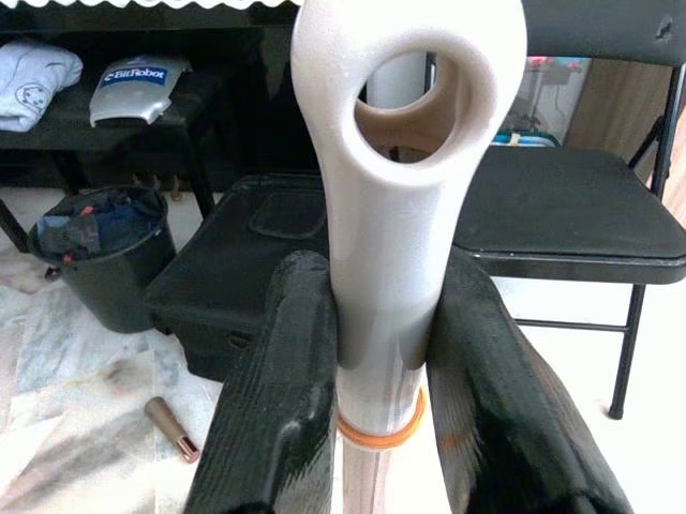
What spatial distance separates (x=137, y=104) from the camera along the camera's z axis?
86.5 cm

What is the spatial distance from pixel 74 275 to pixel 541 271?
0.871 meters

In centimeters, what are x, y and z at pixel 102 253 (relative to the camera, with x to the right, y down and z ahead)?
(-49.2, -0.4, 88.3)

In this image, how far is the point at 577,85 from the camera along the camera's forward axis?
1.234m

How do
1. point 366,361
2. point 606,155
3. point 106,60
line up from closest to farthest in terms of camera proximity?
point 366,361
point 606,155
point 106,60

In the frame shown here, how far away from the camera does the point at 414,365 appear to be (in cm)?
8.9

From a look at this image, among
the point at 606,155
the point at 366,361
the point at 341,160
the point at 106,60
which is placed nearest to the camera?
the point at 341,160

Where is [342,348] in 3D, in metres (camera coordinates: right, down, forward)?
(-0.001, 0.018, 0.087)

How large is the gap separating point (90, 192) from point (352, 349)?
109.4cm

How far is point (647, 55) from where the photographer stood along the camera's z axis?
0.708 m

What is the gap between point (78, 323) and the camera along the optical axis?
1.068 m

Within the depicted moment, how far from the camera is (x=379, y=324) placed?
7.7 centimetres

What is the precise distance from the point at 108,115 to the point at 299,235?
439mm

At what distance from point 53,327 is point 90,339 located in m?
0.120

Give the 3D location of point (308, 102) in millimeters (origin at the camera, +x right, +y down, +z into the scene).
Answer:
(-5, -20, 59)

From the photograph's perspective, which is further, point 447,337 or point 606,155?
point 606,155

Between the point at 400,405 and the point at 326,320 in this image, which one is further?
the point at 400,405

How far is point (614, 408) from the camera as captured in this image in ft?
2.733

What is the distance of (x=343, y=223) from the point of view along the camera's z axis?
0.223 feet

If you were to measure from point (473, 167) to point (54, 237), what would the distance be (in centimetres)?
105.1

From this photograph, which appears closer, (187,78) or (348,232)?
(348,232)

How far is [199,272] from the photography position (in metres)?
0.856

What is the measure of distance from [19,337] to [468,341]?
4.182 feet
